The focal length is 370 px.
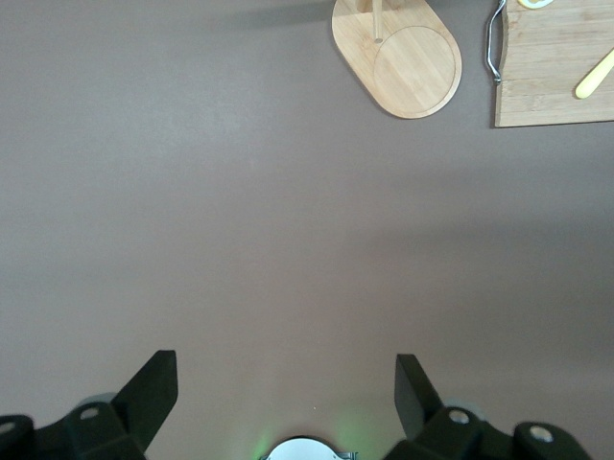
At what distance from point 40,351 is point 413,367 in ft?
2.591

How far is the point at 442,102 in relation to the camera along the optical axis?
55.1 cm

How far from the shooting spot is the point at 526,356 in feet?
2.155

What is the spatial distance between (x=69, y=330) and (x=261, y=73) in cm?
56.7

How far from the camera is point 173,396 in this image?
0.495 feet

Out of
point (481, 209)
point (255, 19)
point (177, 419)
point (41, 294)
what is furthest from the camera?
point (177, 419)

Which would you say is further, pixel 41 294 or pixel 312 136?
pixel 41 294

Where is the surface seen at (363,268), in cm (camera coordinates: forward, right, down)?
(62.8, 9.0, 5.8)

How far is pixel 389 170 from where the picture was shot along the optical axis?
0.587m

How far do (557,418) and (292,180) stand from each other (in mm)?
656

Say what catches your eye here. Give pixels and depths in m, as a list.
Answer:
- board (555,67): 0.528 m

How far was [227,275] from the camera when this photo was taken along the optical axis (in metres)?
0.638

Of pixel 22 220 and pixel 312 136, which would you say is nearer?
pixel 312 136

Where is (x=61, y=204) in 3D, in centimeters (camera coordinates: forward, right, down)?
(61.7, -41.5, -5.0)

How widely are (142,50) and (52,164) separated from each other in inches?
9.40

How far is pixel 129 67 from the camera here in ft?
1.846

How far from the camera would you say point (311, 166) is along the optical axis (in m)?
0.590

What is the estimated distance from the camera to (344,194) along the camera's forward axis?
23.58 inches
